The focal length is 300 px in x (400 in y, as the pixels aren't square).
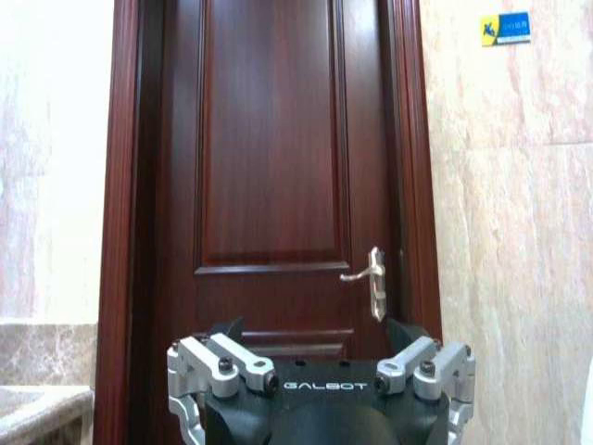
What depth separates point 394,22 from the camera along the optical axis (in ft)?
2.660

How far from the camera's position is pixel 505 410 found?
656 mm

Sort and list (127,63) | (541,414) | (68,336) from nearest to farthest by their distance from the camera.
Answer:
(541,414)
(68,336)
(127,63)

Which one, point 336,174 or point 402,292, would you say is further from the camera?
point 336,174

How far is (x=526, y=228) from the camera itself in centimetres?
70.3

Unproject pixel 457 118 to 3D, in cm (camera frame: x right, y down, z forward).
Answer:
(39.9, -20.2, 75.9)

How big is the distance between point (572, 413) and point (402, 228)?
455 mm

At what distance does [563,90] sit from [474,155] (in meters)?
0.249

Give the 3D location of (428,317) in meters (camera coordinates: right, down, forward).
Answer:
(0.295, 0.160, 0.687)

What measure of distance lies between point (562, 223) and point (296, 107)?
27.44 inches

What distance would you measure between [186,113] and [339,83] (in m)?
0.454

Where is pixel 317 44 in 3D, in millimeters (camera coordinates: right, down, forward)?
(52, -401, 891)

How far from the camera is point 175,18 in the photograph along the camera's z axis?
922mm

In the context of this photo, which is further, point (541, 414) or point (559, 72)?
point (559, 72)

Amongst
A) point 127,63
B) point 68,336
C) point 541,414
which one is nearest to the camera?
point 541,414

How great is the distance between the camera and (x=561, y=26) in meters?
0.762

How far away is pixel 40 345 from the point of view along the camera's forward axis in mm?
734

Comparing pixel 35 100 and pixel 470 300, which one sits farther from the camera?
pixel 35 100

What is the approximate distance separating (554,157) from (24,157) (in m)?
1.379

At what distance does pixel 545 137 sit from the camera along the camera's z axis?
728 millimetres

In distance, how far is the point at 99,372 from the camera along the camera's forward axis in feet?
2.326

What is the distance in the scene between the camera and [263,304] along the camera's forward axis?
32.25 inches

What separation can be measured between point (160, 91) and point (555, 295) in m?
1.099
